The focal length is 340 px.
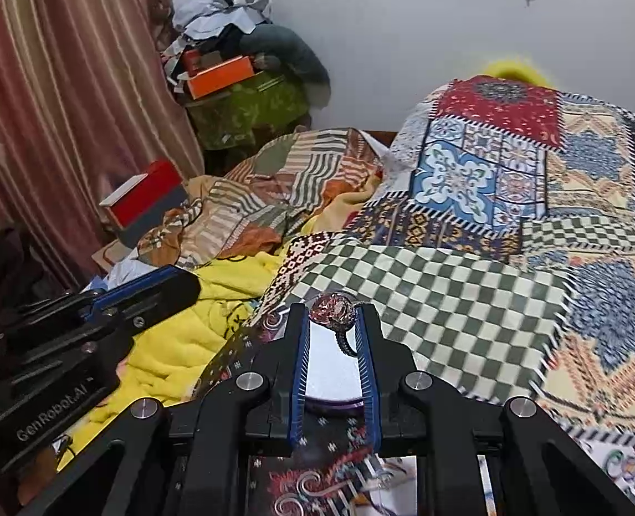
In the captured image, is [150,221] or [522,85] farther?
[150,221]

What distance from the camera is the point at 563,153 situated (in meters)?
0.442

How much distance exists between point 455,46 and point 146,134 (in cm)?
144.9

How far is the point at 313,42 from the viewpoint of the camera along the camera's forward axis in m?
1.371

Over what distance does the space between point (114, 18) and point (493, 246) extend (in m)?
1.816

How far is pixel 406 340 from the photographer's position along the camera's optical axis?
27.2cm

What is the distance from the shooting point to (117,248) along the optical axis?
1.076 metres

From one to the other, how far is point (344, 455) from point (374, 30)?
4.825 feet

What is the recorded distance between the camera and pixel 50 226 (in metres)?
1.209

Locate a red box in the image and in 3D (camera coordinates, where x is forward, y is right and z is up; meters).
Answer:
(147, 197), at (1.001, -0.553, 0.186)

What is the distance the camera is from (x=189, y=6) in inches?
47.89

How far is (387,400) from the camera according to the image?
76 mm

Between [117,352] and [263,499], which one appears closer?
[117,352]

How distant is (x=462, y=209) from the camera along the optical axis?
432 mm

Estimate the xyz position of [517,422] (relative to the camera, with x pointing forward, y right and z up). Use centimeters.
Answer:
(6.0, 4.4, -3.7)

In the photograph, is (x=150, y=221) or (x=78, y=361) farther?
(x=150, y=221)

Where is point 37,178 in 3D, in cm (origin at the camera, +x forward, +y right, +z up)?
(111.2, -124.5, 32.0)

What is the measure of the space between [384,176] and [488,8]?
948mm

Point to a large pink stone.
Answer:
(331,311)
